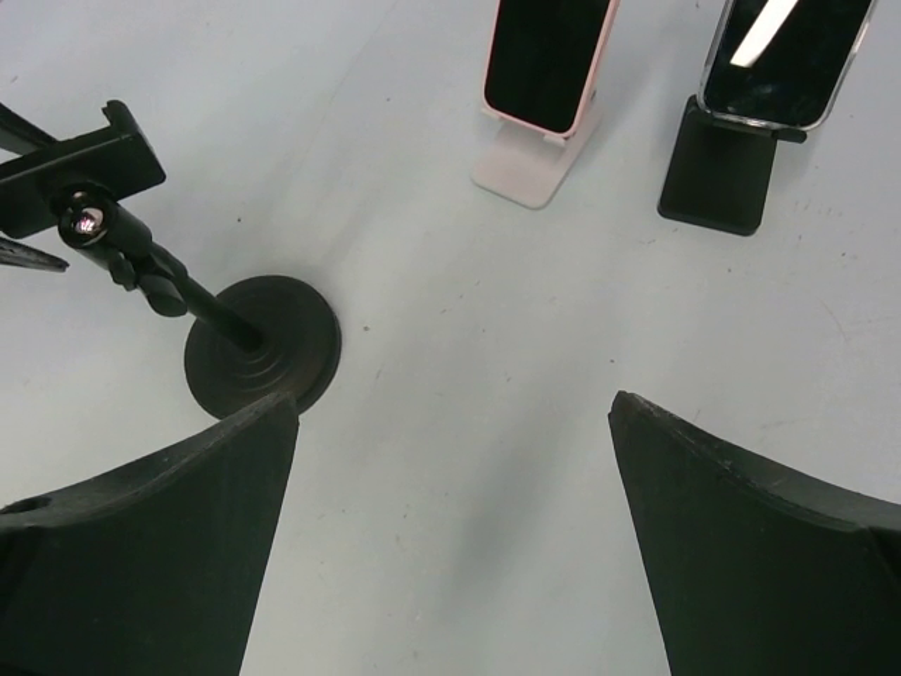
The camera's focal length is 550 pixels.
Comparing the black round-based stand near column 296, row 358 and the phone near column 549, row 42, the object at the greater distance from the gripper's fingertips is the phone.
The move from the black folding stand near column 263, row 338 to the black round-based stand near column 296, row 358 in camera left/right, up/down and forward/back is 2.4 cm right, 1.3 cm down and 0.6 cm back.
